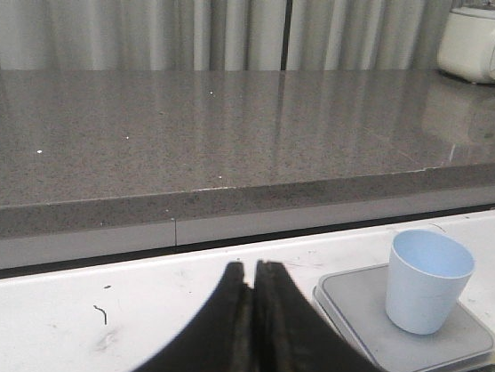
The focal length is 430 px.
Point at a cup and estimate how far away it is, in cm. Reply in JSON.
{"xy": [427, 282], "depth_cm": 39.2}
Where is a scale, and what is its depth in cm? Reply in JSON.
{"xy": [453, 365], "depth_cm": 41.2}
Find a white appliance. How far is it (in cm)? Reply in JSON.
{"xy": [491, 44], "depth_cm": 110.3}
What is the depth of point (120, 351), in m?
0.442
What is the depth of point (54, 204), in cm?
50.4
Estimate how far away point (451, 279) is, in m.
0.385
